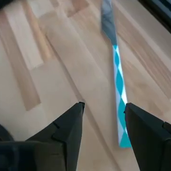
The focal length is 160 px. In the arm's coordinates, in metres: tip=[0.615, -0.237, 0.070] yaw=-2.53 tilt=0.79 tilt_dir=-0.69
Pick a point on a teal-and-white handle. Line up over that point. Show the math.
Teal-and-white handle: pixel (118, 90)
Going straight down, the gripper lands at: (117, 124)
Offset right in the picture ≈ 0.004 m
Offset up in the picture ≈ 0.037 m
Picture right, in the arm's axes = (cos(yaw), sin(yaw)) = (cos(-2.53), sin(-2.53)) = (-0.819, -0.574)
Picture up, in the arm's axes = (-sin(yaw), cos(yaw)) = (0.574, -0.819)
Move = offset right * picture right + offset up * picture up = 0.004 * (-0.819, -0.574) + 0.037 * (0.574, -0.819) = (0.018, -0.033) m
New position = tip + move = (0.615, -0.237) + (0.018, -0.033) = (0.633, -0.270) m
Distance to move = sqrt(0.018^2 + (-0.033)^2) = 0.038 m
Lined up before the move (within 0.02 m)? 0.038 >= 0.02, so no
